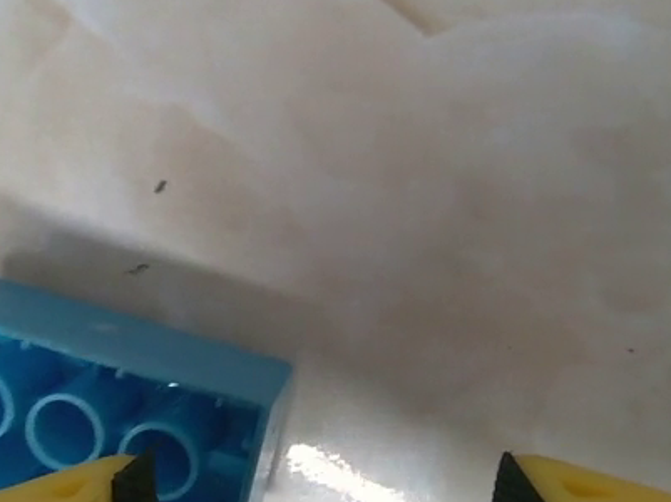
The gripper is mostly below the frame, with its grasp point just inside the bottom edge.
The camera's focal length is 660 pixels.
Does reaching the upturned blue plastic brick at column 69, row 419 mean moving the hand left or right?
left
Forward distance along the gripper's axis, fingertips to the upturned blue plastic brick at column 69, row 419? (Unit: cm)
1.7 centimetres
